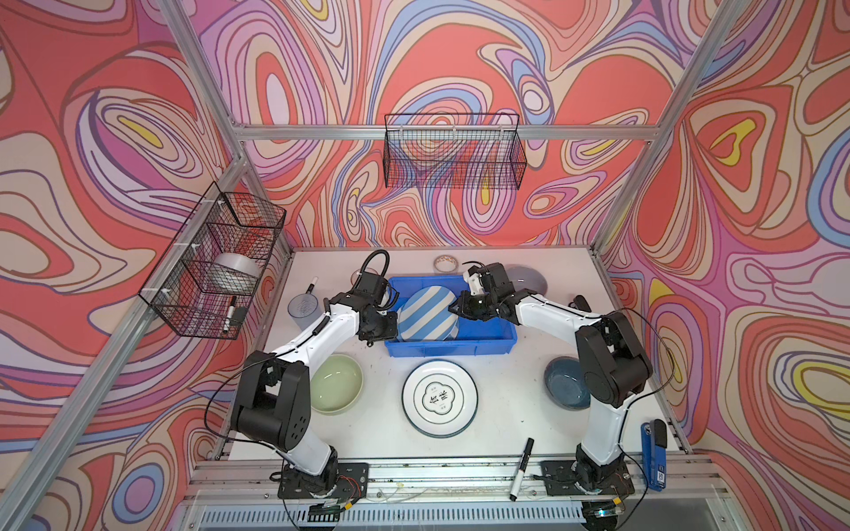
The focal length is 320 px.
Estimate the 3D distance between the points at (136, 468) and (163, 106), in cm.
73.1
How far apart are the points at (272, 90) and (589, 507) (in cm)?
127.7
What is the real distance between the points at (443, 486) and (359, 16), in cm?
110.1
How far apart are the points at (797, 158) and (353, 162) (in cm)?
101.6
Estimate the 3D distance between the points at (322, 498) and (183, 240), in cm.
64.6
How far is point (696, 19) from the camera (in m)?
0.76
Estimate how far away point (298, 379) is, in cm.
44.6
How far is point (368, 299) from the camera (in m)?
0.67
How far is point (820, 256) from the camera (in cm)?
56.1
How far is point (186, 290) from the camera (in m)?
0.71
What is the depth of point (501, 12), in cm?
75.9
